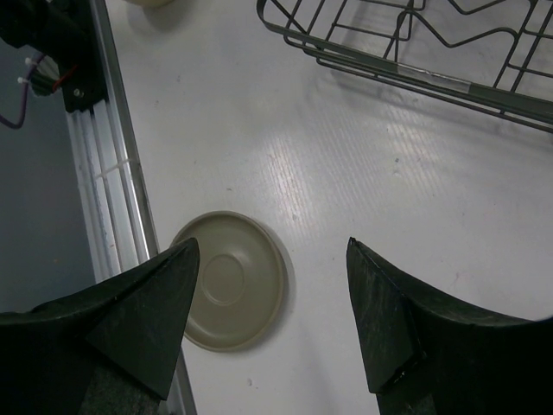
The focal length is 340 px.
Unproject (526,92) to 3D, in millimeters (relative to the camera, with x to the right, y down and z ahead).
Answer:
(206, -96, 284)

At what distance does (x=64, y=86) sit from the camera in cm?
48.4

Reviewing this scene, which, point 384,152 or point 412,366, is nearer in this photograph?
point 412,366

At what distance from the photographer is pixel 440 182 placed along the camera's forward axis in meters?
0.302

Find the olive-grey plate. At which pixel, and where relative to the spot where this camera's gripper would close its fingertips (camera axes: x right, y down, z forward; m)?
[230, 292], offset (-0.051, 0.073, 0.208)

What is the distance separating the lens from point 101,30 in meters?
0.479

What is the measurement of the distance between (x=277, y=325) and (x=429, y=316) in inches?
11.47

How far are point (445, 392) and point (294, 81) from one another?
0.349 m

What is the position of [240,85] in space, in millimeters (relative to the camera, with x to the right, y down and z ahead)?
(-50, -139, 391)

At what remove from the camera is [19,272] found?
0.481 m

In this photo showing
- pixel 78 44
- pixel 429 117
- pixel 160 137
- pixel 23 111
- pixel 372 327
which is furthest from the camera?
pixel 23 111

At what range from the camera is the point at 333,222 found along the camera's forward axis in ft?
1.089

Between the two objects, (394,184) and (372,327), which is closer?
(372,327)

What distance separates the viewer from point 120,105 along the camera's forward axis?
457mm

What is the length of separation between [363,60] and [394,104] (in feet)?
0.377

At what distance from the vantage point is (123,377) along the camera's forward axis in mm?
81

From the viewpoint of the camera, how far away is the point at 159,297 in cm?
10.3

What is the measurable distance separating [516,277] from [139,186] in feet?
1.355
